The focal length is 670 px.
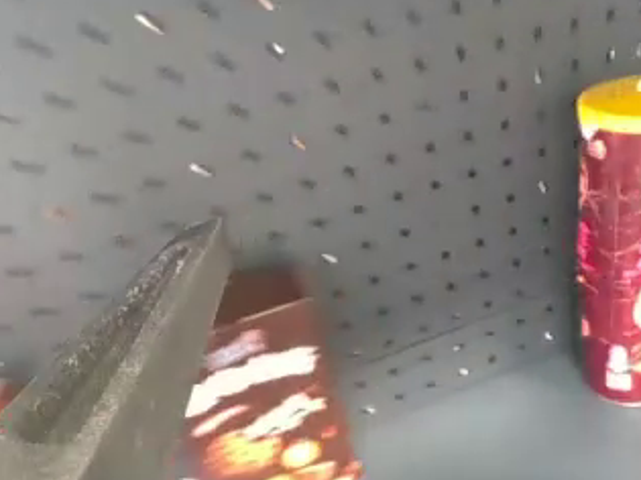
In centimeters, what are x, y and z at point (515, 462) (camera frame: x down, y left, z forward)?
(14.2, -12.4, 40.1)

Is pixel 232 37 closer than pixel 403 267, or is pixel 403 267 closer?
pixel 232 37

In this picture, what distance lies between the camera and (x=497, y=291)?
0.438m

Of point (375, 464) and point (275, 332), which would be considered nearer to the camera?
point (275, 332)

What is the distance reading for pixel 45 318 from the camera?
36.1cm

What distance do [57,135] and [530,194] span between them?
0.871 feet

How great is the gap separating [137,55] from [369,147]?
122mm

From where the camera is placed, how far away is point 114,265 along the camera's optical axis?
0.359 m

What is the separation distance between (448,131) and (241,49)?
0.403 feet

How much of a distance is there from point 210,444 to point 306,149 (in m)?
0.164

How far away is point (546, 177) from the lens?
0.413m

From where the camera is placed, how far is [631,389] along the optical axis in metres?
0.413

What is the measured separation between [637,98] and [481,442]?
0.235 metres

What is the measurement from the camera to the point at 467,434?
42.9 cm

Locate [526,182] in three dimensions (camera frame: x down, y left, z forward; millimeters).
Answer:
(-37, -130, 409)

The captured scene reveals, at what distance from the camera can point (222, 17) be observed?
0.322 meters

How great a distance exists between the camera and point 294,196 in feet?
1.212

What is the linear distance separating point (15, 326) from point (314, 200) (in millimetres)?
162

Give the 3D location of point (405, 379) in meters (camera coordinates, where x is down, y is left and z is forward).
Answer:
(0.094, -0.058, 0.442)

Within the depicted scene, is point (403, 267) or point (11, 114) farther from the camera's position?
point (403, 267)

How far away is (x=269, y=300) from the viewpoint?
34.4cm
